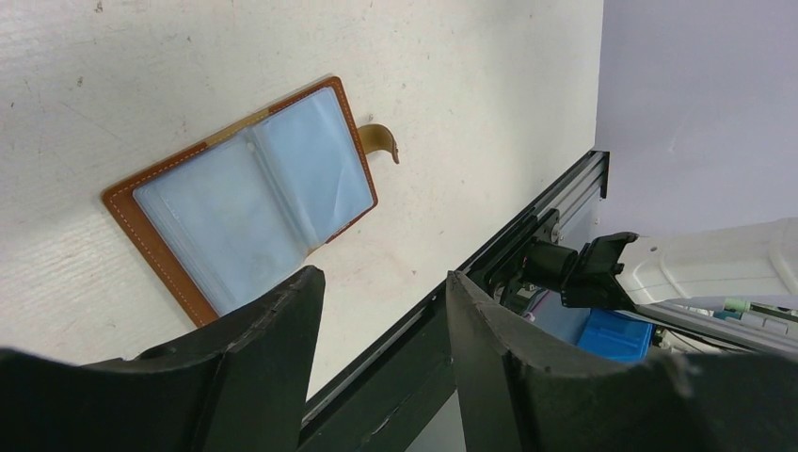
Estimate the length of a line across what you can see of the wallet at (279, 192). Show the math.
Real size ≈ 18.0 cm
Opposite edges: (147, 261), (392, 135)
Size in the image = √((392 − 147)² + (261 − 135)²) = 276 px
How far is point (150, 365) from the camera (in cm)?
6.0
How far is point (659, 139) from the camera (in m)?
0.653
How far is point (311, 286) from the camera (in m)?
0.129
